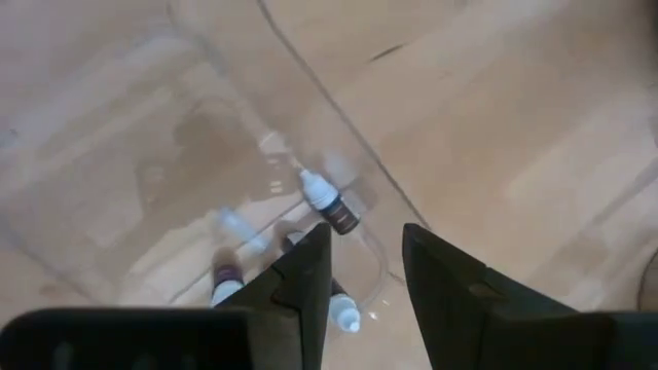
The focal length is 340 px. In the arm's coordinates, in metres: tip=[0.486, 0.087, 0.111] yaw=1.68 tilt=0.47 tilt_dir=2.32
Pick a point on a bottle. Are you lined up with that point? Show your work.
Bottle: pixel (323, 195)
Going straight down, the gripper lands at: (280, 200)
Error right in the image ≈ 0.023 m
Error up in the image ≈ 0.005 m
Image right, in the arm's axes = (cos(yaw), sin(yaw)) = (cos(1.68), sin(1.68)) = (-0.109, 0.994)
Image up, in the arm's axes = (-sin(yaw), cos(yaw)) = (-0.994, -0.109)
Move = error right × image right + error up × image up = 0.023 × (-0.109, 0.994) + 0.005 × (-0.994, -0.109) = (-0.007, 0.022) m
Goal = tip + move = (0.486, 0.087) + (-0.007, 0.022) = (0.479, 0.109) m
Length of the move = √((-0.007)² + 0.022²) = 0.023 m
Lined up (within 0.02 m)? 0.023 ≥ 0.02, so no
